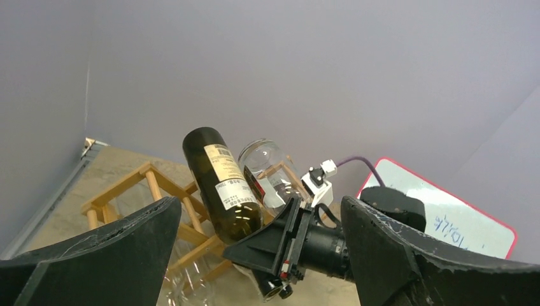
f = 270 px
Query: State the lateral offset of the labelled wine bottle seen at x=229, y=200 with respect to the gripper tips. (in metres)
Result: left by 0.05
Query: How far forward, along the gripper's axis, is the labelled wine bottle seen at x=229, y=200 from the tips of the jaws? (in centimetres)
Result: 13
